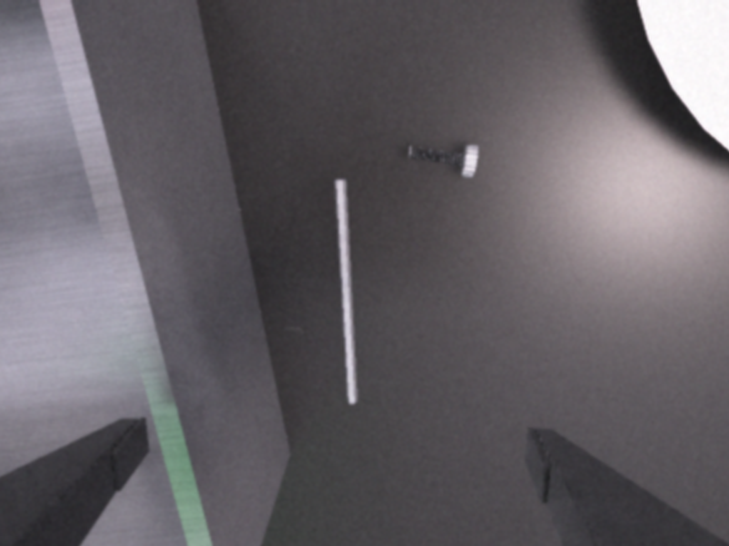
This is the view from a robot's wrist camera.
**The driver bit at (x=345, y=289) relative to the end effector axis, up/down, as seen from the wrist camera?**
0.6 centimeters up

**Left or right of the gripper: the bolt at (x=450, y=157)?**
Right

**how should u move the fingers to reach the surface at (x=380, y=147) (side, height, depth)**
0.7 centimeters right, 5.3 centimeters up, 9.2 centimeters forward

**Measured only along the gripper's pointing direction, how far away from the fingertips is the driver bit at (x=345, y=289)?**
~8.9 centimeters

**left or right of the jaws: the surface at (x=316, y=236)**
Left

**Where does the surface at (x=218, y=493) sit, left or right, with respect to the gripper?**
Left

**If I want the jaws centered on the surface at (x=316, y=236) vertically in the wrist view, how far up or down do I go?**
2.4 centimeters up

